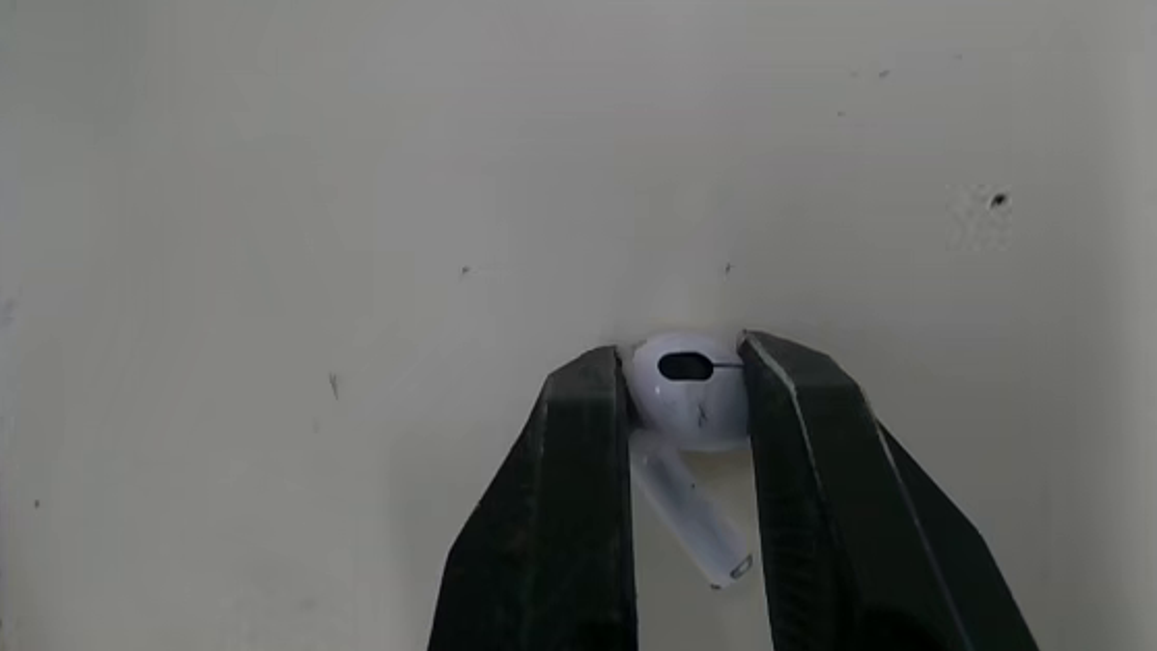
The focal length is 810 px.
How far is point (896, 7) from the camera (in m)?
0.10
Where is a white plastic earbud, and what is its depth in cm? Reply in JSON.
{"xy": [685, 378], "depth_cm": 9.5}
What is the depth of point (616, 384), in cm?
8.2
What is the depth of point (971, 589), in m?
0.06
